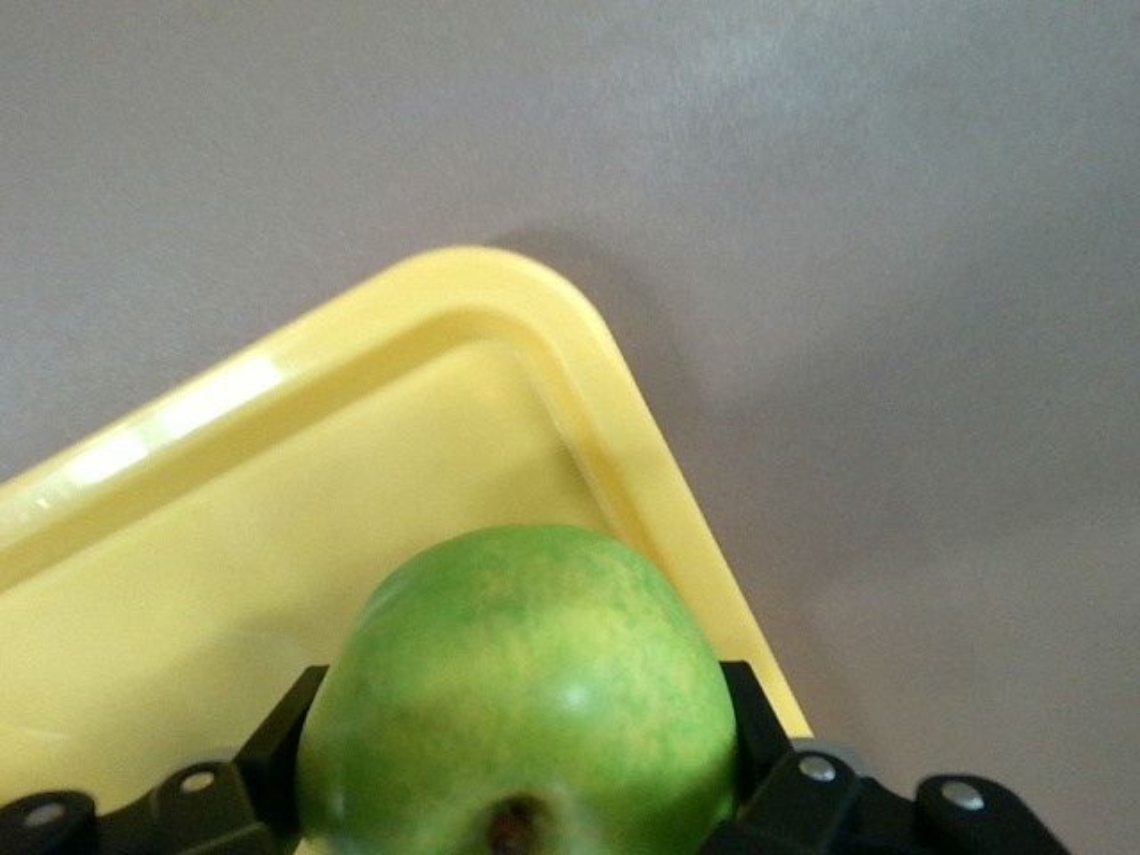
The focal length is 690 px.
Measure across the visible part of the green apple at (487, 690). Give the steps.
True span ~ 7.2 cm
Edges: (319, 690), (727, 690)
Span in pixels = 727 - 319 = 408 px
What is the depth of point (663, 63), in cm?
17.7
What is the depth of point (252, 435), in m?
0.18
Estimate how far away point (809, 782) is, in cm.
10.3
